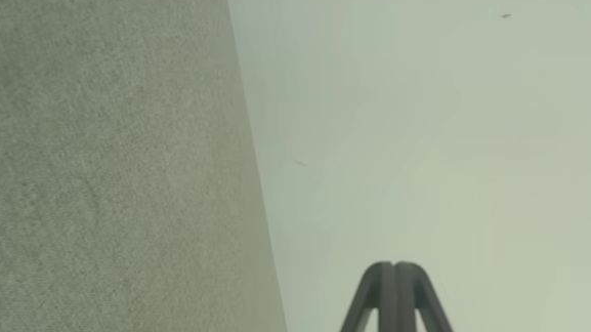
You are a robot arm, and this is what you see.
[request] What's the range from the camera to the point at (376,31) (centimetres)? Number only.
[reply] 56.7
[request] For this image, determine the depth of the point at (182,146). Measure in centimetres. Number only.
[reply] 28.6
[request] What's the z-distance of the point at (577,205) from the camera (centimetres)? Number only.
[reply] 62.3
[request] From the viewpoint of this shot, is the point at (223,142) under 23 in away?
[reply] yes
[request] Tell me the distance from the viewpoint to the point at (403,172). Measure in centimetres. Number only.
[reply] 64.3
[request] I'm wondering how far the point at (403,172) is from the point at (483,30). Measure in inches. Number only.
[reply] 7.8
